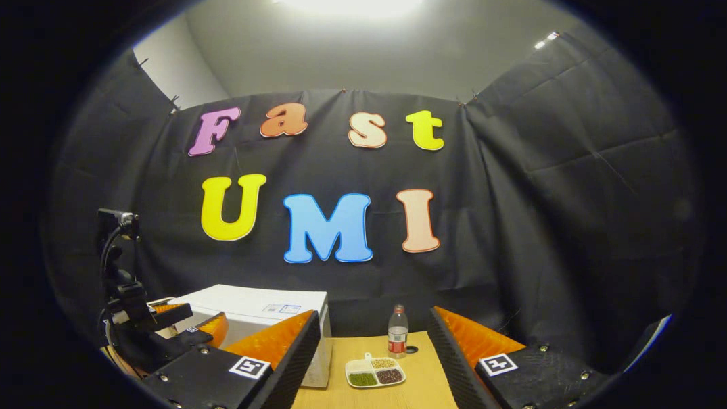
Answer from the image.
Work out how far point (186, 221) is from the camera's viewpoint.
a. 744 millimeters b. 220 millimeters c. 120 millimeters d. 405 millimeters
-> a
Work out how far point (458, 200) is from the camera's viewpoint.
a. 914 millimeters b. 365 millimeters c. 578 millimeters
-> a
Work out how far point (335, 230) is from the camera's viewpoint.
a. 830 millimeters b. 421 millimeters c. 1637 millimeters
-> a
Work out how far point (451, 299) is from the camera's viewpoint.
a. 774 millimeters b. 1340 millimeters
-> a
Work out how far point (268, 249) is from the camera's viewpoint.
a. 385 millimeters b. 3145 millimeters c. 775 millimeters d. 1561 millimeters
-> c
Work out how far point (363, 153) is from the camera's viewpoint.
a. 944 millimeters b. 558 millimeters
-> a
